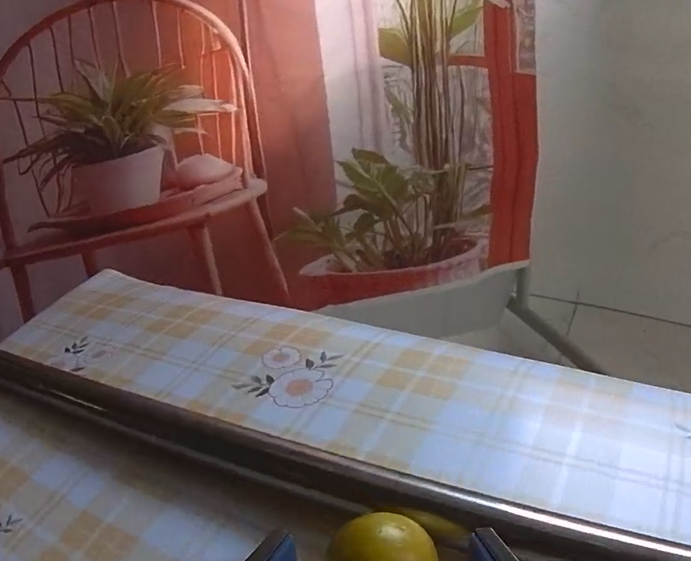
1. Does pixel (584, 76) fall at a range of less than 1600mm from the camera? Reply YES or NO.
YES
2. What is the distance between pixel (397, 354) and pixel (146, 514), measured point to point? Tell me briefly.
Pixel (146, 514) lies at a distance from pixel (397, 354) of about 195mm.
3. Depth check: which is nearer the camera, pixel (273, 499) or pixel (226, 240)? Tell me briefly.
For pixel (273, 499) versus pixel (226, 240), closer to the camera is pixel (273, 499).
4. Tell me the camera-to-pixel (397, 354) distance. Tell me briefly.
Measured from the camera, pixel (397, 354) is 391mm away.
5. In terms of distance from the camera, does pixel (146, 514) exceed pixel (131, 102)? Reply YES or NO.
NO
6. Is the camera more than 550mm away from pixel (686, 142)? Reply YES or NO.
YES
